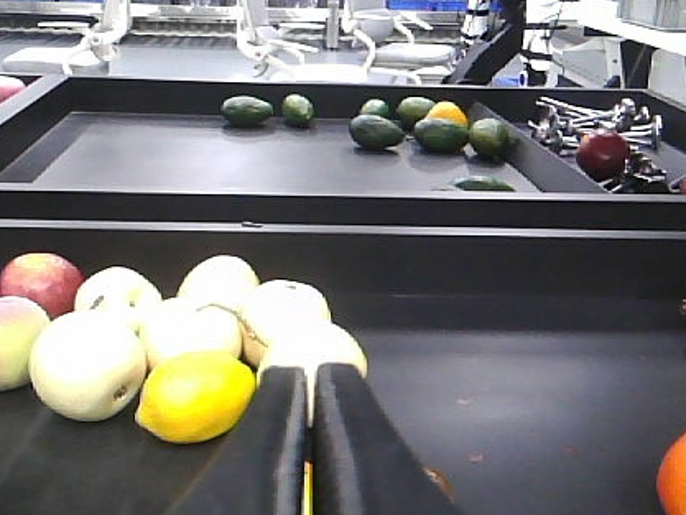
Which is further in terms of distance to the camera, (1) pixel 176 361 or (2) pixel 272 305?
(2) pixel 272 305

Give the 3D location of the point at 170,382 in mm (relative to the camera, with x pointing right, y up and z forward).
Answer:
(-126, -91, 593)

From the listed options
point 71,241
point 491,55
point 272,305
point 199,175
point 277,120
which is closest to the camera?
point 272,305

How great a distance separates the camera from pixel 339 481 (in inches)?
3.51

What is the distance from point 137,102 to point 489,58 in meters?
1.31

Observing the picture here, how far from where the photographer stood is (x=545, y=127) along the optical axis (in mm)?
1458

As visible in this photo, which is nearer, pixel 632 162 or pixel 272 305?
pixel 272 305

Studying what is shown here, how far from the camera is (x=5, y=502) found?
545 mm

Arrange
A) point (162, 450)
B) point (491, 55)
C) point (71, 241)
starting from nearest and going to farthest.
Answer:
1. point (162, 450)
2. point (71, 241)
3. point (491, 55)

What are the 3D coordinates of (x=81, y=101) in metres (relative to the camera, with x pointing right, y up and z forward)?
(-0.514, 0.307, 1.572)

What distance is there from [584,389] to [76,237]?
509mm

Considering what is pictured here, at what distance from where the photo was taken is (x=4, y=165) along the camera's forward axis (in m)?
1.18

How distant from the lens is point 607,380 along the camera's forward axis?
0.73 metres

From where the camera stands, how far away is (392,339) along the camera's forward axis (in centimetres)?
77.9

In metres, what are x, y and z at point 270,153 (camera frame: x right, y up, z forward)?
(-0.122, 0.173, 1.350)

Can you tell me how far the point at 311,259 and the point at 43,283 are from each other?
26.9 cm

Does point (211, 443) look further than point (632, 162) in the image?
No

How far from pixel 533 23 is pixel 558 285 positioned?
5.414 ft

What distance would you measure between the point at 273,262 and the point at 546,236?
287 millimetres

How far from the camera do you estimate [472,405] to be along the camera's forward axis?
2.229 feet

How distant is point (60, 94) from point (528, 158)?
85.3 centimetres

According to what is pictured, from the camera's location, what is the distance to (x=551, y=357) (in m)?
0.76

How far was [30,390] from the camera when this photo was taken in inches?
26.40
